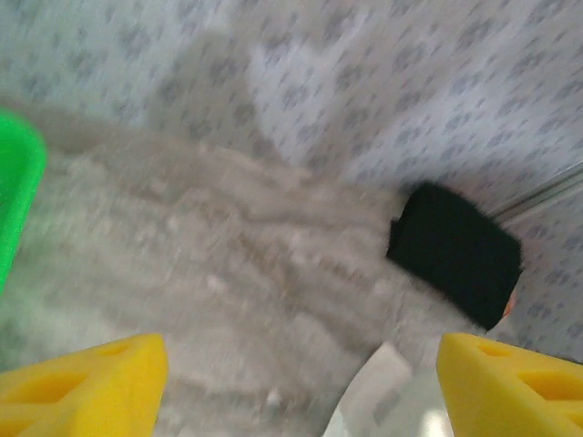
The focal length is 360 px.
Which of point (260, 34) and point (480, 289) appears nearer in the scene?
point (260, 34)

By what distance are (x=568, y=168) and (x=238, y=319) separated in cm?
77.1

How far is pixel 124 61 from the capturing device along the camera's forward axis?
479 millimetres

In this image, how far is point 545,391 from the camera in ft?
0.23

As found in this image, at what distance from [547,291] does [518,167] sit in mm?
298

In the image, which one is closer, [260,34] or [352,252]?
[260,34]

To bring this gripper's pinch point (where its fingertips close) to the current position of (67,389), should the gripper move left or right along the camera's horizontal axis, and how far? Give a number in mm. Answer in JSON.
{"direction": "left", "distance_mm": 48}

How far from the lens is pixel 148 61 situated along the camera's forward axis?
0.48 meters

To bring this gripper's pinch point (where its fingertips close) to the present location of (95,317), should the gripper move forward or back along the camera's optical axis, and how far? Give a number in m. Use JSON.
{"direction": "forward", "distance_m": 0.345}

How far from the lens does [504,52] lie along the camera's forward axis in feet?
1.66

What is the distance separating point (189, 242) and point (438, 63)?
1.485ft

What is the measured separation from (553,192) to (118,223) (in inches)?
35.46

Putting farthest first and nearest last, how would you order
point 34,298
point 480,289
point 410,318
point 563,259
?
point 563,259 > point 480,289 > point 410,318 > point 34,298

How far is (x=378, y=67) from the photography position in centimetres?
51.7

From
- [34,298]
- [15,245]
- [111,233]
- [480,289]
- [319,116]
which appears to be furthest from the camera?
[480,289]

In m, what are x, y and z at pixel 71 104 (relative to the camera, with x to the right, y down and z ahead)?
(-0.341, -0.175, 0.537)

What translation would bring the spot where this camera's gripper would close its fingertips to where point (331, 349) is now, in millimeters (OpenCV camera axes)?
(54, 170, 471)

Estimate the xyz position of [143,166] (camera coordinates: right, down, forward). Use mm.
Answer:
(-240, -84, 562)

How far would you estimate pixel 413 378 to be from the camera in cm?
60.8

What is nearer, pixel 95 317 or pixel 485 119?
pixel 95 317

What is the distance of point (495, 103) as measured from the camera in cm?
59.3

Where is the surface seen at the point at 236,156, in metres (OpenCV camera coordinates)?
(-0.109, -0.116, 0.657)

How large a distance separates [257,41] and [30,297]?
0.42 m

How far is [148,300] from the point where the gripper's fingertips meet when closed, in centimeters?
43.6

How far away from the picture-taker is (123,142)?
56.5 centimetres

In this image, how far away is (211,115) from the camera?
1.890 ft

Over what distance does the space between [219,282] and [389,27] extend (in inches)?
16.64
